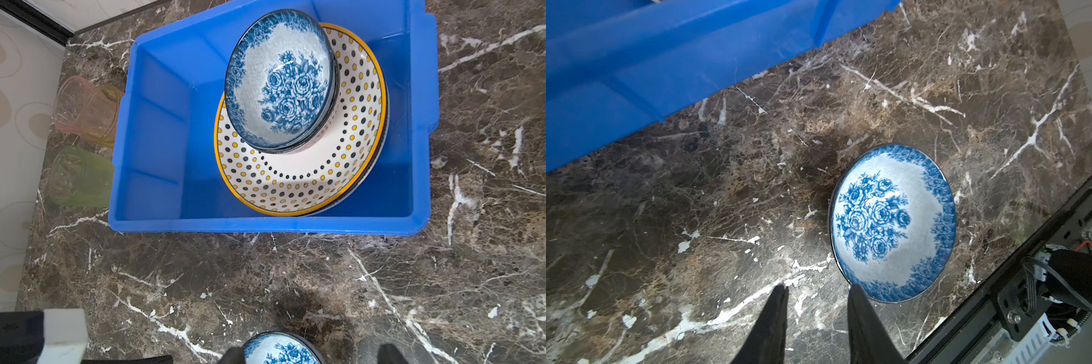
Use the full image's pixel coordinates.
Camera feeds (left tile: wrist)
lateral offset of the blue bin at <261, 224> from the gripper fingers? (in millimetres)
left 43 millimetres
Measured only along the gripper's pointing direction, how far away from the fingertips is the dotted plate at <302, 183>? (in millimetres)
roughly 216 millimetres
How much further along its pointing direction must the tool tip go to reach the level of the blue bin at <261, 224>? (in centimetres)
roughly 14.3 centimetres
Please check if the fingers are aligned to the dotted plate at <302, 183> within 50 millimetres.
yes
